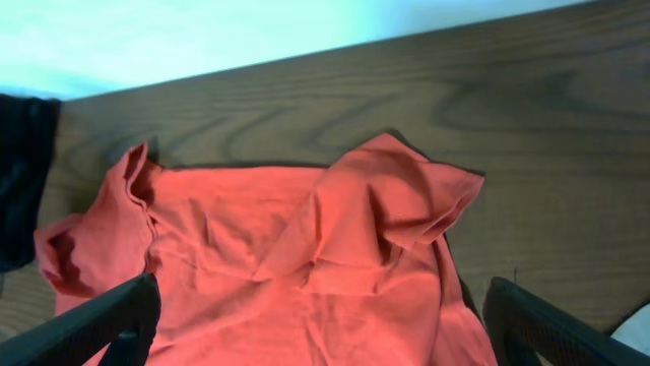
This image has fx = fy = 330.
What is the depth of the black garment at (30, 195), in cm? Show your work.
True size ≈ 24.7 cm
Opposite edges: (30, 99), (30, 261)
Size in pixels = 261 - 99 = 162 px
Depth = focal length * true size / size in pixels = 330 * 24.7 / 162 = 50.3 cm
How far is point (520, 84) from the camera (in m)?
0.294
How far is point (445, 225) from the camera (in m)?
0.271
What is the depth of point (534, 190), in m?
0.273
